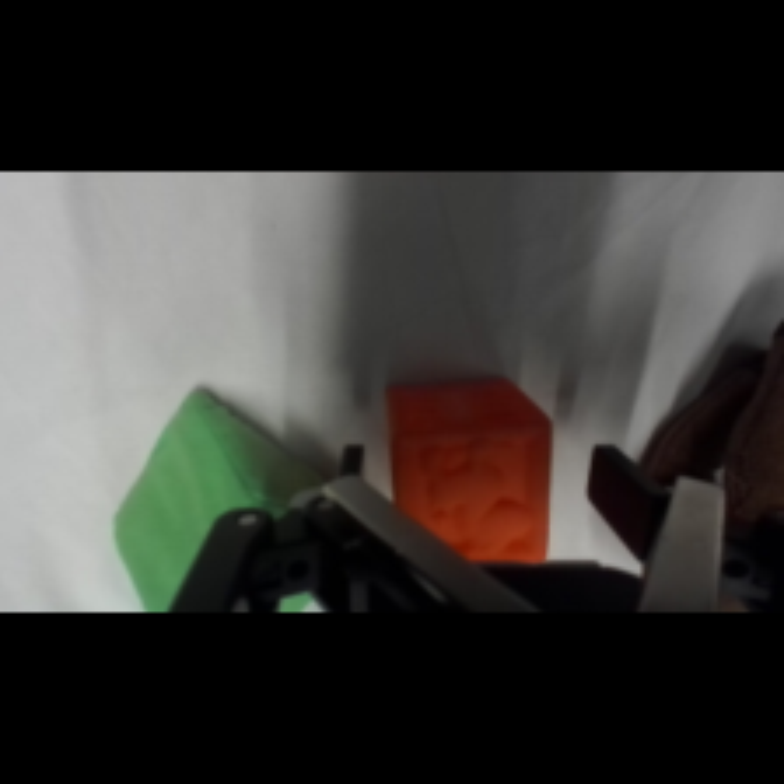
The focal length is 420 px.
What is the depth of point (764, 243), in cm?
17.8
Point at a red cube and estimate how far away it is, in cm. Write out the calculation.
Position in the image: (470, 470)
Edge pixels: (393, 470), (547, 470)
Apparent size = 547 - 393 = 154 px
Real size ≈ 5.4 cm
Depth = focal length * real size / apparent size = 420 * 5.4 / 154 = 14.7 cm
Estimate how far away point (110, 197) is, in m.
0.164
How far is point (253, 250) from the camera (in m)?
0.171
